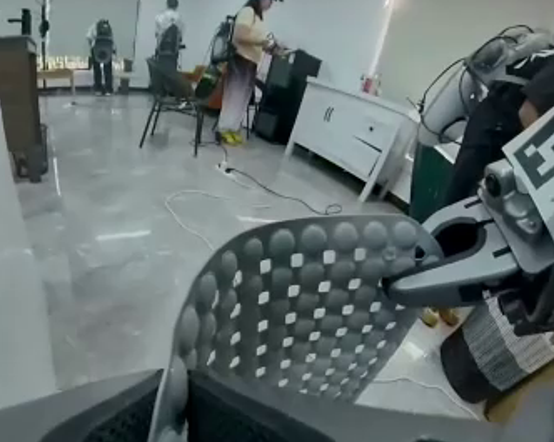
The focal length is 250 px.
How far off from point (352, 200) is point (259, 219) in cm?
109.0

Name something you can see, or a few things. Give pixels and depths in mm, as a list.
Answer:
- mat (306, 306): 188 mm

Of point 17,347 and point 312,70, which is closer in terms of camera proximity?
point 17,347

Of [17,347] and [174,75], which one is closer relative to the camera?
[17,347]

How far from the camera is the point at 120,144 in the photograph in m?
1.678

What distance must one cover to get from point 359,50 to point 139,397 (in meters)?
3.197

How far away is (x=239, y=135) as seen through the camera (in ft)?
8.224

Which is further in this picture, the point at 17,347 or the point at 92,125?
the point at 92,125

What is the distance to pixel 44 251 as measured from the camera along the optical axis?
633 mm

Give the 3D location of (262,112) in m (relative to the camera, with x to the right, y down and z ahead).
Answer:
(-0.116, -1.288, 2.992)

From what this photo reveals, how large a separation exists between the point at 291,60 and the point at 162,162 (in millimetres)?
1892

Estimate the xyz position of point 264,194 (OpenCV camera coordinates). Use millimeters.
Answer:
(-76, -171, 1652)

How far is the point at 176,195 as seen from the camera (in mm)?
1266

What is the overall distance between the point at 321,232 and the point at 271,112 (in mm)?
3041

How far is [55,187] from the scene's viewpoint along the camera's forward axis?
958mm

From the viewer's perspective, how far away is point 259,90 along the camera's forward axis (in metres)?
2.914

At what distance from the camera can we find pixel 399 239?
0.213 metres

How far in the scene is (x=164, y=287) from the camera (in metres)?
0.746
